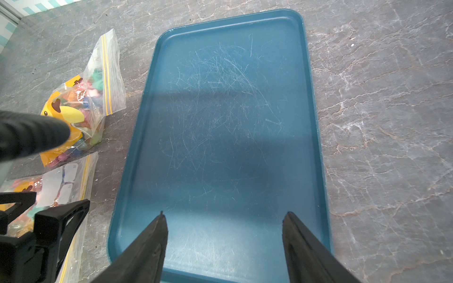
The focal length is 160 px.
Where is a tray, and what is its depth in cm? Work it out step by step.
Location: (224, 162)
Edges: (127, 159), (319, 142)
Size in the image = √((319 - 127)² + (159 - 142)²) = 193 px
True size ≈ 28.2 cm
Distance from the camera = focal length · true size / size in the image = 160 · 28.2 / 193 = 23.4 cm
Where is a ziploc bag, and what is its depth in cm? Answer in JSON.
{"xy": [90, 96], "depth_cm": 24.4}
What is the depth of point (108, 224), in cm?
23.1
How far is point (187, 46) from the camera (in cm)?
31.4
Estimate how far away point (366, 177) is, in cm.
18.3
